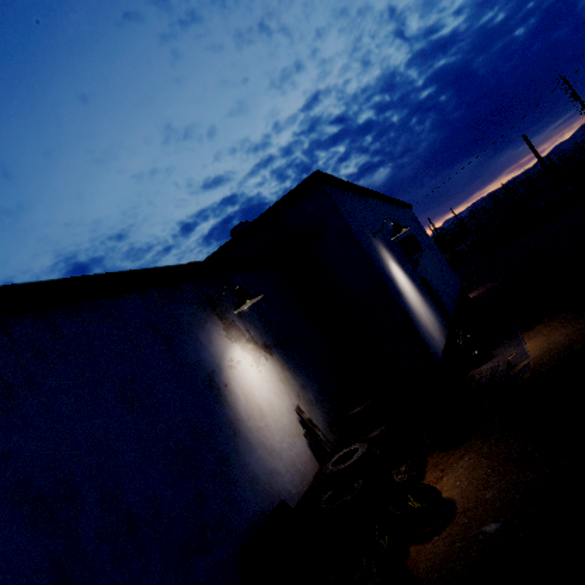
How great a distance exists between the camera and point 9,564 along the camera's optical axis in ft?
9.12

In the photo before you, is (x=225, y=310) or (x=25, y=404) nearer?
(x=25, y=404)

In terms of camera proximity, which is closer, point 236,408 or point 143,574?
point 143,574

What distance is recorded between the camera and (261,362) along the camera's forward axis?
6578mm

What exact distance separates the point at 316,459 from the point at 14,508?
13.6 ft

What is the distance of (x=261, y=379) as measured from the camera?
6.33 meters

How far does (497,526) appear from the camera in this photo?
14.4 feet

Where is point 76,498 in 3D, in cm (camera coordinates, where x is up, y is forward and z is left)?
(-160, 335, 167)

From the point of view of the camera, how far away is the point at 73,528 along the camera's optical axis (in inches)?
127

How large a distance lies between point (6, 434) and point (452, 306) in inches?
510

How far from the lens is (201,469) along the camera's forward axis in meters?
4.53

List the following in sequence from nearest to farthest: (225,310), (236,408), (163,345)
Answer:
(163,345)
(236,408)
(225,310)

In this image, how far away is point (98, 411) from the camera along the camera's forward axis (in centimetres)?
393

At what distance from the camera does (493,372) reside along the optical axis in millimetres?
8381

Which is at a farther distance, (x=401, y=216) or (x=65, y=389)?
(x=401, y=216)

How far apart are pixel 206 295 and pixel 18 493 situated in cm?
367

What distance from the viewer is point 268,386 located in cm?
638

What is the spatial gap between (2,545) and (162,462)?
152cm

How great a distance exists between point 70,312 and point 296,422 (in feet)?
11.6

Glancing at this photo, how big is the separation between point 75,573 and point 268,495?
2.44m

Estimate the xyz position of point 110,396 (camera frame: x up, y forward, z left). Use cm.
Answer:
(-98, 412, 171)

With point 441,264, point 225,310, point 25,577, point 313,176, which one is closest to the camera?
point 25,577

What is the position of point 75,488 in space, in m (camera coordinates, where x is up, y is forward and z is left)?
(-1.53, 3.38, 1.70)
